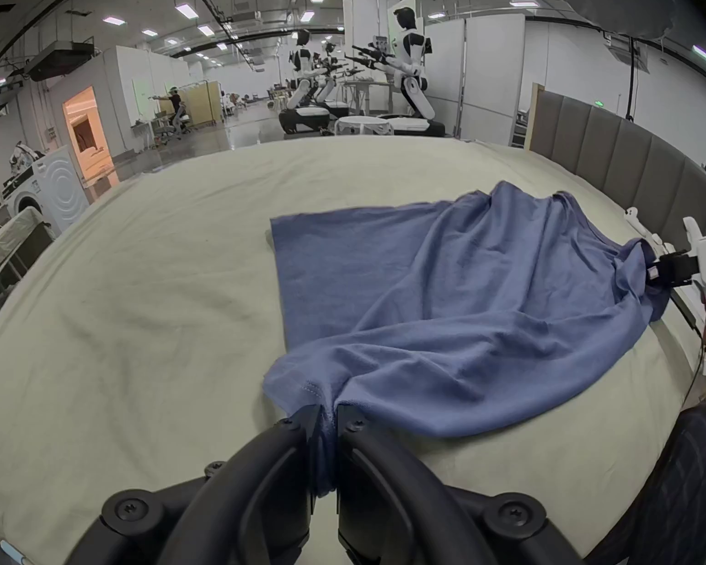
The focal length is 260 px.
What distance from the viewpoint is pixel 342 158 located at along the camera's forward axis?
628 mm

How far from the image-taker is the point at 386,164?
0.58 metres

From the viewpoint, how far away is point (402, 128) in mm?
2206

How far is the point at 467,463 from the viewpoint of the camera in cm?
14.0

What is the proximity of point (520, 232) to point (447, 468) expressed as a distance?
0.33 m

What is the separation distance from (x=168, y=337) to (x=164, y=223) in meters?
0.29

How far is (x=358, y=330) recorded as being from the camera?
0.670ft

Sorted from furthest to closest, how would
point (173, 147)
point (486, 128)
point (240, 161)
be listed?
point (173, 147)
point (486, 128)
point (240, 161)

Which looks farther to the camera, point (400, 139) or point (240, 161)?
point (400, 139)

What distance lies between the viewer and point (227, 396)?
17.0cm

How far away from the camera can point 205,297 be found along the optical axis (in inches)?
9.67

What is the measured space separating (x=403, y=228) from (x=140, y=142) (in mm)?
7493

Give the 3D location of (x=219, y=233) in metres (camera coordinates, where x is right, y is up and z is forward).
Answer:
(-0.192, 0.074, 0.342)

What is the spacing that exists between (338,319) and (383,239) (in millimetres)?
136

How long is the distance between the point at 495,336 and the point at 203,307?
271mm

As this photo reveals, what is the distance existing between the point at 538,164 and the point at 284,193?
103.1 cm

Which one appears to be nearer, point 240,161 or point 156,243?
point 156,243

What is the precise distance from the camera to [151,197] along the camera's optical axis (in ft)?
1.64

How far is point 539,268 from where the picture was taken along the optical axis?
27.4cm

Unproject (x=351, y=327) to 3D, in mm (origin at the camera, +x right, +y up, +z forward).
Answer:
(-1, -37, 211)

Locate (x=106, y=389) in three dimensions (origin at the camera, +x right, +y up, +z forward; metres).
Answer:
(-0.228, -0.097, 0.153)

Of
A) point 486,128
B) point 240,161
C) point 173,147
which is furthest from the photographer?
point 173,147

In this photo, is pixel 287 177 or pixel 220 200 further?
pixel 287 177
